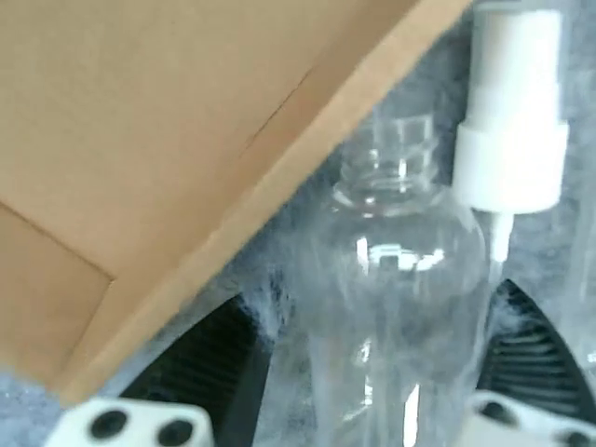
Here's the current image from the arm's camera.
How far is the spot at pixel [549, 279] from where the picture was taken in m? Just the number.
0.122
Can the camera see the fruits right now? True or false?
False.
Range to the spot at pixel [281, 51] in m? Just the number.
0.095
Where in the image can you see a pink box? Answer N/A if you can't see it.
N/A
